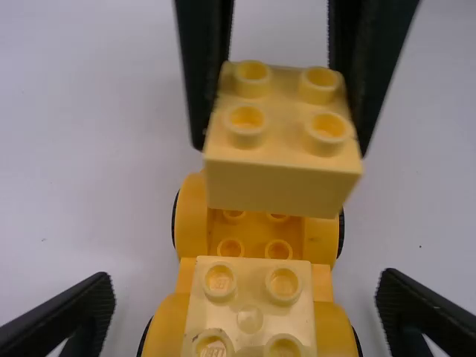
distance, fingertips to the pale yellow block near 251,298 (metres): 0.020
